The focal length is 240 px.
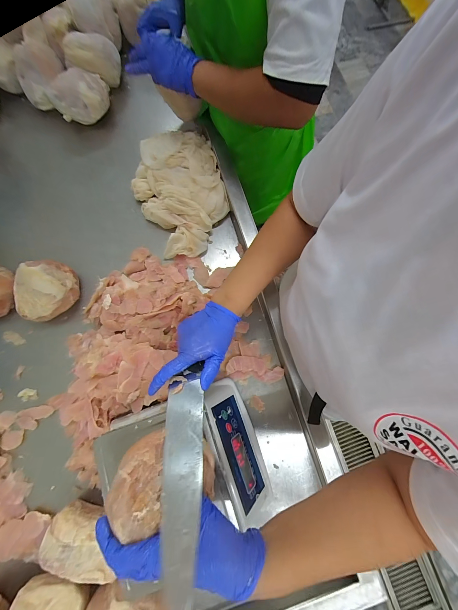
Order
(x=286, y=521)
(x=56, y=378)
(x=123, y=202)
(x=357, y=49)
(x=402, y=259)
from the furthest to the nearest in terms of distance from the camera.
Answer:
(x=357, y=49) > (x=123, y=202) > (x=56, y=378) > (x=286, y=521) > (x=402, y=259)

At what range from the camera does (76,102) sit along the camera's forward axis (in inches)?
25.43

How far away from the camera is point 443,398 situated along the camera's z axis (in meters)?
0.180

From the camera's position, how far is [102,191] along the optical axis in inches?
24.52

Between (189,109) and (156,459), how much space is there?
2.395ft

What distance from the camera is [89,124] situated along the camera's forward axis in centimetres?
69.1

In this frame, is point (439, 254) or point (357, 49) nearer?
point (439, 254)

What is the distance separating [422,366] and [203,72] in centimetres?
57.0

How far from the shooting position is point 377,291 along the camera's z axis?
0.208 metres

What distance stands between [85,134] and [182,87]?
1.226 ft

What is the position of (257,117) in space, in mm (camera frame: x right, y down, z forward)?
(51, -339, 442)

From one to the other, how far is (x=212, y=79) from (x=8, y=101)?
70.6 cm

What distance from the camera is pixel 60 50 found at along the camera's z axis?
700 mm

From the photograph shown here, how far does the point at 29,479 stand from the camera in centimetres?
48.5

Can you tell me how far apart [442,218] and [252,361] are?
40.7cm

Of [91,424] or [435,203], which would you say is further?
[91,424]

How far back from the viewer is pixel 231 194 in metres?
0.562

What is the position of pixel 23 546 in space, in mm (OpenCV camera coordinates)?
(-379, 447, 451)

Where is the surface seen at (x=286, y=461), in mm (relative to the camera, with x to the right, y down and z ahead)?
(117, 318, 494)

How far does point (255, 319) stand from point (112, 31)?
37.79 inches

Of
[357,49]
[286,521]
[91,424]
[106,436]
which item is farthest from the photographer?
[357,49]

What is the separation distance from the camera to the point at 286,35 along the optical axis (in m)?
0.353
